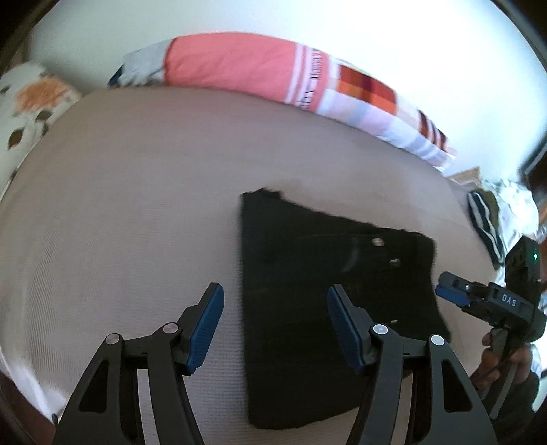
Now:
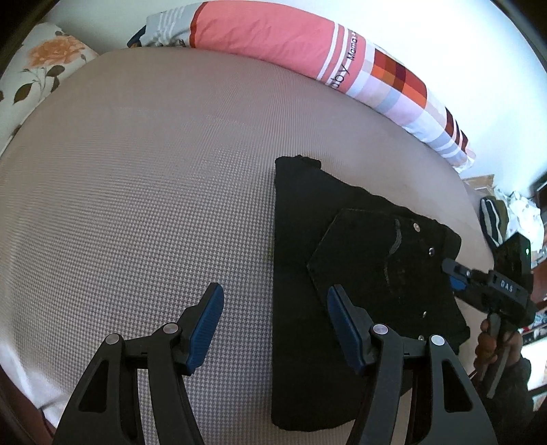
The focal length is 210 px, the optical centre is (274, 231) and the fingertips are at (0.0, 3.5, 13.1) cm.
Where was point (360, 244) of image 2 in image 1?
[320, 266]
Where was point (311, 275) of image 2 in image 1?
[280, 293]
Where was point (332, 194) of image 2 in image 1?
[293, 221]
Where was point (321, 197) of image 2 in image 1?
[282, 226]
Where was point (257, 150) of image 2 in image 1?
[225, 185]
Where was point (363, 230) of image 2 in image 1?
[323, 252]
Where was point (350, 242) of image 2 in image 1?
[309, 265]
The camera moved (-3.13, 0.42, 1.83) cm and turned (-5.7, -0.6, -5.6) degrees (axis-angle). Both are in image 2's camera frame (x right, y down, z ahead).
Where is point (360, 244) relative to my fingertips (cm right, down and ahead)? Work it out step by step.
In image 1: (320, 266)
Lens distortion: too large to triangulate
Depth by eye ≈ 17.5 cm
Right of the camera ≈ 7.7 cm
Down from the camera ≈ 1.2 cm
Offset = (right, down, depth) - fingertips = (7.7, 1.2, 17.5) - (0.0, 3.5, 13.1) = (7.7, -2.3, 4.4) cm
Between the fingers? no
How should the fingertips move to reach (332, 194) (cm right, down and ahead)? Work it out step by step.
In image 1: (293, 221)
Lens distortion: small
Without the rotation = (293, 221) rotated by (5.7, 0.6, 5.6) degrees = (297, 202)
Parallax in x = 297 - 332 = -35 px
Pixels from centre = 297 - 274 = 23 px
Depth = (focal length × move right - pixels from centre × move ahead) / parallax = (210 × (-3.13) - 23 × 1.83) / (-35) = (-657.3 - 42.09) / (-35) = -699.39 / (-35) = 20.0 cm
Right of the camera ≈ 5.8 cm
Down from the camera ≈ -3.6 cm
Offset = (right, down, depth) - fingertips = (5.8, -3.6, 20.0) - (0.0, 3.5, 13.1) = (5.8, -7.1, 6.9) cm
Between the fingers? no
